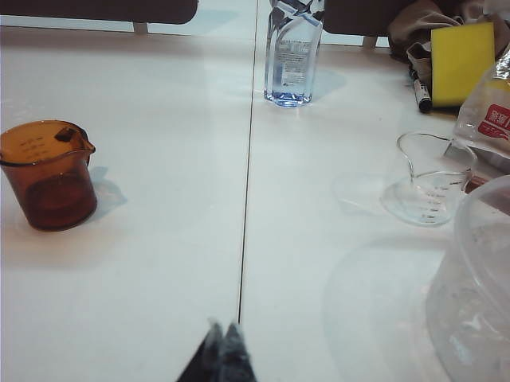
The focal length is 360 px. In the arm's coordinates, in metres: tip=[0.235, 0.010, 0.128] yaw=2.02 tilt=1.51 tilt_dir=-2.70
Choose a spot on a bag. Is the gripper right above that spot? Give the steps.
Bag: at (494, 119)
Where the gripper would land: below the picture
Error right in the picture ≈ 0.227 m
Error up in the picture ≈ 0.263 m
Picture right, in the arm's axes = (cos(yaw), sin(yaw)) = (cos(2.02), sin(2.02)) = (-0.434, 0.901)
Picture up, in the arm's axes = (-sin(yaw), cos(yaw)) = (-0.901, -0.434)
Move = error right × picture right + error up × picture up = 0.227 × (-0.434, 0.901) + 0.263 × (-0.901, -0.434) = (-0.335, 0.090) m
Target = tip + move = (0.235, 0.010) + (-0.335, 0.090) = (-0.100, 0.100) m
Distance to move = √((-0.335)² + 0.090²) = 0.347 m
Lined up (within 0.02 m)? 0.347 ≥ 0.02, so no
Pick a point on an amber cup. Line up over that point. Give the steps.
Amber cup: at (48, 174)
Where the gripper would land: below the picture
Error right in the picture ≈ -0.130 m
Error up in the picture ≈ 0.144 m
Picture right, in the arm's axes = (cos(yaw), sin(yaw)) = (cos(2.02), sin(2.02)) = (-0.434, 0.901)
Picture up, in the arm's axes = (-sin(yaw), cos(yaw)) = (-0.901, -0.434)
Move = error right × picture right + error up × picture up = -0.130 × (-0.434, 0.901) + 0.144 × (-0.901, -0.434) = (-0.073, -0.180) m
Target = tip + move = (0.235, 0.010) + (-0.073, -0.180) = (0.162, -0.170) m
Distance to move = √((-0.073)² + (-0.180)²) = 0.194 m
Lined up before the move (within 0.02 m)? 0.194 ≥ 0.02, so no
